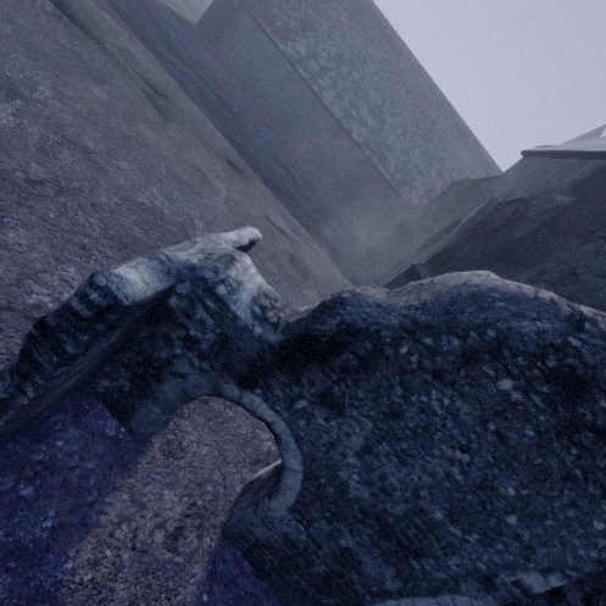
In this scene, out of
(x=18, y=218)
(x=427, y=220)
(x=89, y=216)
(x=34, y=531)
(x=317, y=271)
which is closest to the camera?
(x=34, y=531)

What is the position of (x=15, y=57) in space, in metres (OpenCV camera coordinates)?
(-4.89, -4.15, 6.62)

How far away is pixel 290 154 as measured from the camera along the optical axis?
70.5 ft

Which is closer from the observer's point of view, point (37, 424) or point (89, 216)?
point (37, 424)

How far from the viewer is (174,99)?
11.9m

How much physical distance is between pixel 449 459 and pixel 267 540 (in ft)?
6.66

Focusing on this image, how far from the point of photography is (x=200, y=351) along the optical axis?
3.38 metres

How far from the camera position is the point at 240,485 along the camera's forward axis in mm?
4581

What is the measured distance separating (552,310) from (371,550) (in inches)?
105

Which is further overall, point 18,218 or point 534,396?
point 18,218

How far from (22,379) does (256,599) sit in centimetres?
310

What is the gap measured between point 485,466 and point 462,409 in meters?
0.54

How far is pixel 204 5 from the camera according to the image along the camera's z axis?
3478 centimetres

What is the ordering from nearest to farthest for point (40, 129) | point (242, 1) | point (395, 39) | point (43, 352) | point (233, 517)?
point (43, 352)
point (233, 517)
point (40, 129)
point (242, 1)
point (395, 39)

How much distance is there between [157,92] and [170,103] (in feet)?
1.32

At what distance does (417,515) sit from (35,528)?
10.0ft

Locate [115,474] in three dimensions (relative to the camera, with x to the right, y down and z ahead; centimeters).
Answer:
(-174, 160, 353)

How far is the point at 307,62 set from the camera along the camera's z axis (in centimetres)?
2402

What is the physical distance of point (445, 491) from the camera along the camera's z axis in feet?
10.7

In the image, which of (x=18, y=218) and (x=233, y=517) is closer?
(x=233, y=517)

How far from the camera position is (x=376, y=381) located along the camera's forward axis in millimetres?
3129

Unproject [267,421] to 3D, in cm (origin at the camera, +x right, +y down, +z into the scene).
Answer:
(-32, 108, 352)

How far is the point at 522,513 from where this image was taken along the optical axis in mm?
3140
